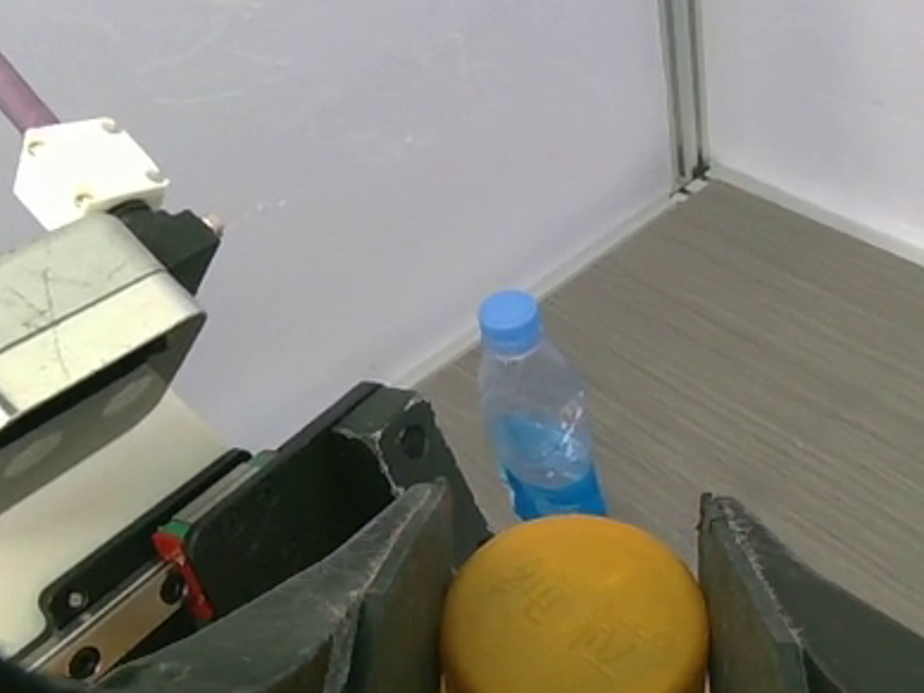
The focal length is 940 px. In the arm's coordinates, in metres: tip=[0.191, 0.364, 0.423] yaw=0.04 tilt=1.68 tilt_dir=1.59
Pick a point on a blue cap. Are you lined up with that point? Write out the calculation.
Blue cap: pixel (508, 315)
Spot straight below the gripper: below the picture
Gap right in the picture: about -0.068 m
Gap up in the picture: about 0.289 m
Picture right, in the arm's axes = (cos(yaw), sin(yaw)) = (cos(0.04), sin(0.04)) = (0.999, 0.040)
Picture up, in the arm's axes = (-sin(yaw), cos(yaw)) = (-0.040, 0.999)
Move = gap right * picture right + gap up * picture up = -0.068 * (0.999, 0.040) + 0.289 * (-0.040, 0.999) = (-0.079, 0.286) m
New position = tip + move = (0.191, 0.364) + (-0.079, 0.286) = (0.112, 0.650) m
Length of the move = sqrt((-0.079)^2 + 0.286^2) = 0.297 m
Lined up (within 0.02 m)? 0.297 >= 0.02, so no
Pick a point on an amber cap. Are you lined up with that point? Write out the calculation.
Amber cap: pixel (572, 617)
Spot straight below the gripper: below the picture
Gap right in the picture: about 0.002 m
Gap up in the picture: about -0.025 m (as if seen from straight overhead; perspective puts the point's pixel above the landing spot)
Picture right, in the arm's axes = (cos(yaw), sin(yaw)) = (cos(0.04), sin(0.04)) = (0.999, 0.040)
Picture up, in the arm's axes = (-sin(yaw), cos(yaw)) = (-0.040, 0.999)
Move = gap right * picture right + gap up * picture up = 0.002 * (0.999, 0.040) + (-0.025) * (-0.040, 0.999) = (0.003, -0.025) m
New position = tip + move = (0.191, 0.364) + (0.003, -0.025) = (0.194, 0.339) m
Length of the move = sqrt(0.003^2 + (-0.025)^2) = 0.025 m
Lined up (within 0.02 m)? 0.025 >= 0.02, so no
